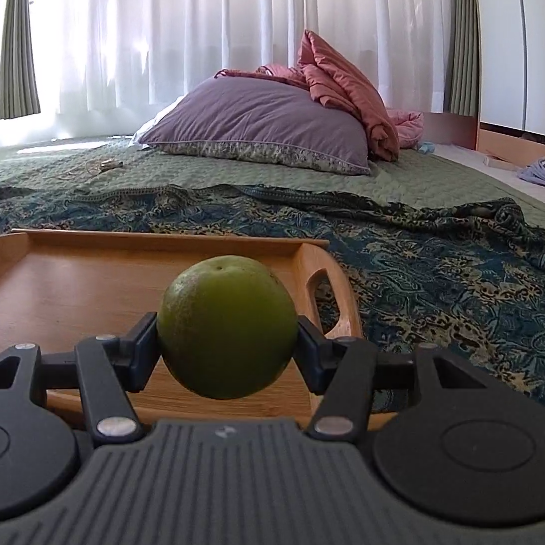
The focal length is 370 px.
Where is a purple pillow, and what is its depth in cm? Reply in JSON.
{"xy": [238, 118], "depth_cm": 100.1}
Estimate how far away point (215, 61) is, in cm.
158.9
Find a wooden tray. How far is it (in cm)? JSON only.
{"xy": [52, 289], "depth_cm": 31.9}
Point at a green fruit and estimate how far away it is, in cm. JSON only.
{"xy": [227, 321], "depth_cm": 10.9}
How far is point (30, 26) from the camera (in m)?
1.494
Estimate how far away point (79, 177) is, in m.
0.816
